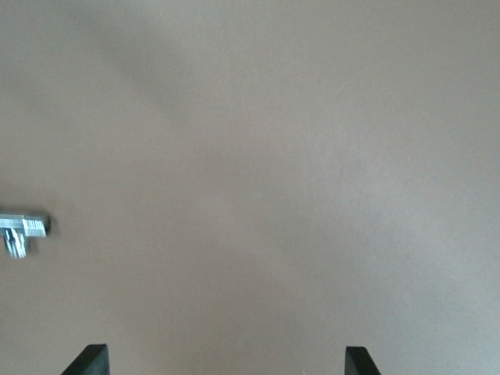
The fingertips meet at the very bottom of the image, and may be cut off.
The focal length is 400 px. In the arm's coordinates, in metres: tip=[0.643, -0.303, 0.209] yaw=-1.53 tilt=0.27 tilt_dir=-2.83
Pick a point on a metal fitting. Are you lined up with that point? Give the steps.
Metal fitting: at (16, 227)
Spot straight below the gripper: (223, 207)
Offset right in the image ~ -0.176 m
Offset up in the image ~ -0.006 m
Image right, in the arm's axes = (cos(yaw), sin(yaw)) = (cos(-1.53), sin(-1.53)) = (0.041, -0.999)
Image up, in the arm's axes = (-sin(yaw), cos(yaw)) = (0.999, 0.041)
Move = offset right * image right + offset up * image up = -0.176 * (0.041, -0.999) + (-0.006) * (0.999, 0.041) = (-0.013, 0.176) m
Target = tip + move = (0.643, -0.303) + (-0.013, 0.176) = (0.630, -0.127) m
Distance to move = sqrt((-0.013)**2 + 0.176**2) = 0.176 m
Lined up (within 0.02 m)? 0.176 >= 0.02, so no
